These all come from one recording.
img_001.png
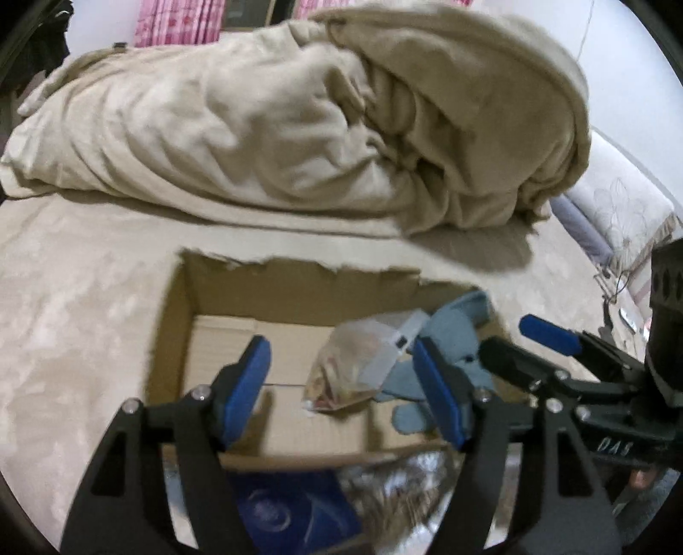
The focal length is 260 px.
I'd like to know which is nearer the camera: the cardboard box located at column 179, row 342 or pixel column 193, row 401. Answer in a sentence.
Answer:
Looking at the cardboard box located at column 179, row 342 and pixel column 193, row 401, what sits nearer the lens is pixel column 193, row 401.
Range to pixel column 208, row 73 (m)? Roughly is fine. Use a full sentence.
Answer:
The camera's distance to pixel column 208, row 73 comes out to 0.21 m.
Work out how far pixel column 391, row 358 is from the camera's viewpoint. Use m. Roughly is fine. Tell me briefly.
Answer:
Pixel column 391, row 358 sits 0.16 m from the camera.
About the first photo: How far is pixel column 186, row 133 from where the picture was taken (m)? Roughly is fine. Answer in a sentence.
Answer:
The camera sees pixel column 186, row 133 at a depth of 0.22 m.
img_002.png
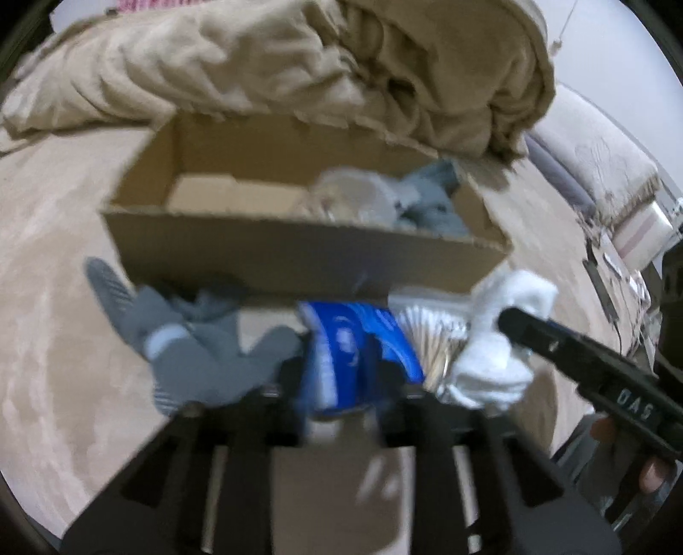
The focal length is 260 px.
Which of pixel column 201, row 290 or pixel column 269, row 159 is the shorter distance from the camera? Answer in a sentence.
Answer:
Of pixel column 201, row 290 and pixel column 269, row 159, the one in front from the camera's view is pixel column 201, row 290.
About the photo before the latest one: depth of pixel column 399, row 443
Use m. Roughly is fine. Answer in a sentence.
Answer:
Measured from the camera, pixel column 399, row 443 is 0.17 m away.
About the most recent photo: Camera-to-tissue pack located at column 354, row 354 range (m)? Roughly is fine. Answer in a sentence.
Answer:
Measured from the camera, the tissue pack located at column 354, row 354 is 0.12 m away.
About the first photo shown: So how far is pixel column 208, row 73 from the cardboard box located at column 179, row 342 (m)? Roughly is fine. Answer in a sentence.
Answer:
From pixel column 208, row 73 to the cardboard box located at column 179, row 342 it is 0.30 m.
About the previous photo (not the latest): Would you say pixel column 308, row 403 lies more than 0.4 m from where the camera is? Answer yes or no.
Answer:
no
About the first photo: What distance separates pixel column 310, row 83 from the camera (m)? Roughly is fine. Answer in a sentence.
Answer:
Along the camera's viewing axis, pixel column 310, row 83 is 0.21 m out.
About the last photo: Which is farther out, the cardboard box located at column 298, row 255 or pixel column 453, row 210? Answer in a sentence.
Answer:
When the cardboard box located at column 298, row 255 and pixel column 453, row 210 are compared by camera distance, the farther is pixel column 453, row 210.
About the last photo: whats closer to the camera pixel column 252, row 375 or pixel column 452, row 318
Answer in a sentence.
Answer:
When pixel column 252, row 375 and pixel column 452, row 318 are compared by distance to the camera, the closer is pixel column 252, row 375.
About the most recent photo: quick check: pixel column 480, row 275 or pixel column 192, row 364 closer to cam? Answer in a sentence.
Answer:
Of pixel column 192, row 364 and pixel column 480, row 275, the one nearer the lens is pixel column 192, row 364.
